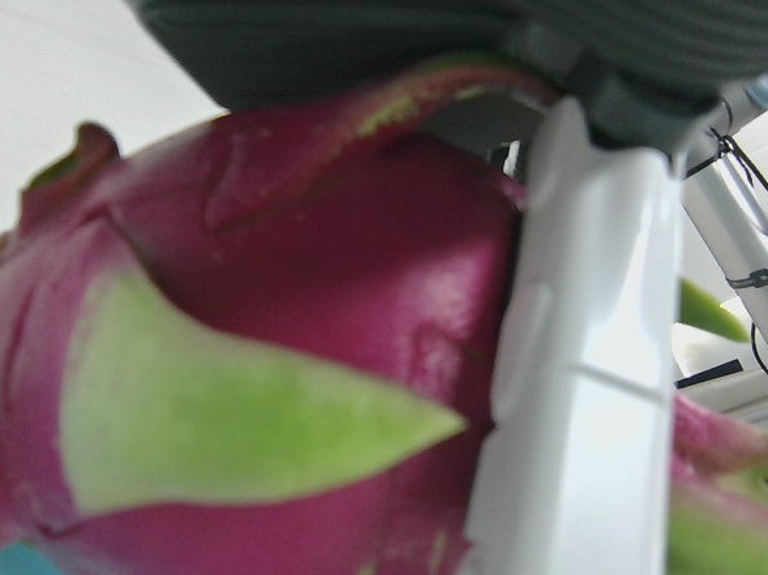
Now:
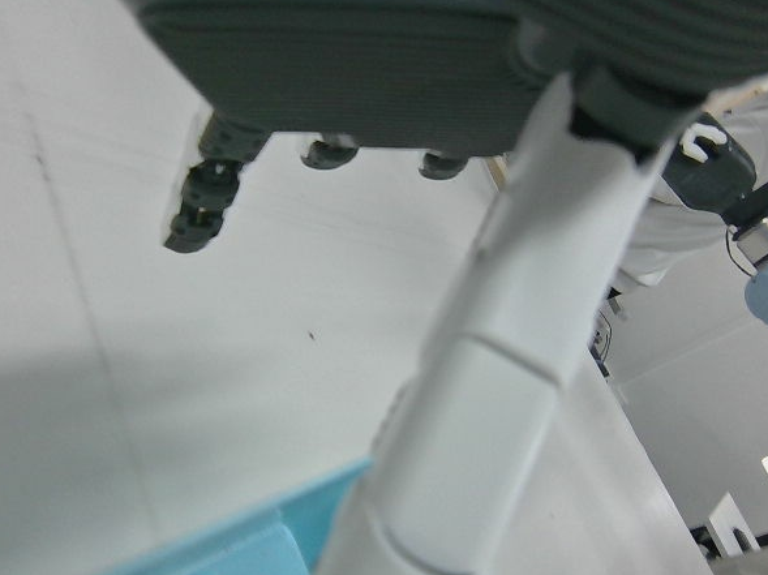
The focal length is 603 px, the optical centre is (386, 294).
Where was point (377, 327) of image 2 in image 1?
hidden
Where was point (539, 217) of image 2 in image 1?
moved
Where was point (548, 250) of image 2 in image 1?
moved
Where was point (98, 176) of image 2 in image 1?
out of view
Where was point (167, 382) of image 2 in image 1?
out of view
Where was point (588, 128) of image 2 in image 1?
on the gripper
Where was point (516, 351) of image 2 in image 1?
moved
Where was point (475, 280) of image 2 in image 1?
moved
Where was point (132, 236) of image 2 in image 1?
out of view
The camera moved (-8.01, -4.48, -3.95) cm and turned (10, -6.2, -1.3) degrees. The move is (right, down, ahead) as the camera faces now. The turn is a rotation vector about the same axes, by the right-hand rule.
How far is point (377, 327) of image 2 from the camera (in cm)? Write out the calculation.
Match in image 1: hidden, so can't triangulate
Estimated depth ≈ 63.2 cm
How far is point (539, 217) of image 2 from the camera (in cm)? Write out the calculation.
Match in image 1: it moved, so can't triangulate
Estimated depth ≈ 7.8 cm
